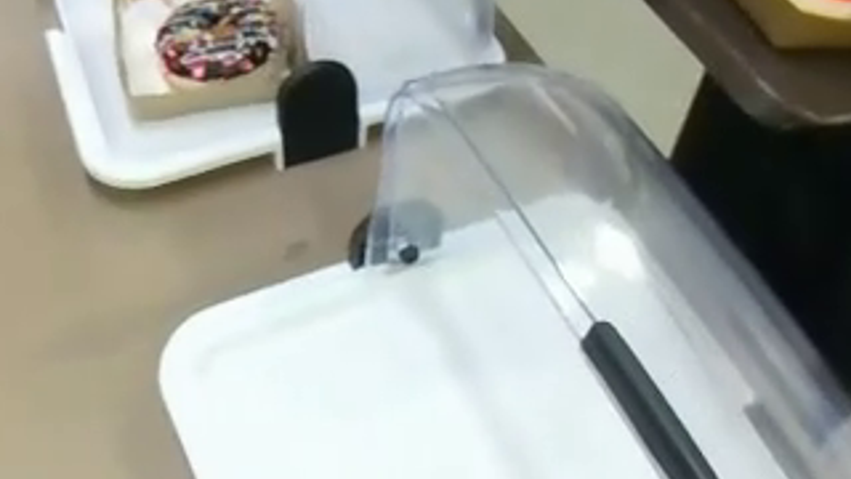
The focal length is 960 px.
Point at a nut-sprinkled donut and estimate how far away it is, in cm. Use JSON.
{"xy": [219, 38], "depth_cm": 63.8}
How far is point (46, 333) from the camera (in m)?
0.557
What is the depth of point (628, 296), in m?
0.364
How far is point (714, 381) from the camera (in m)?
0.346
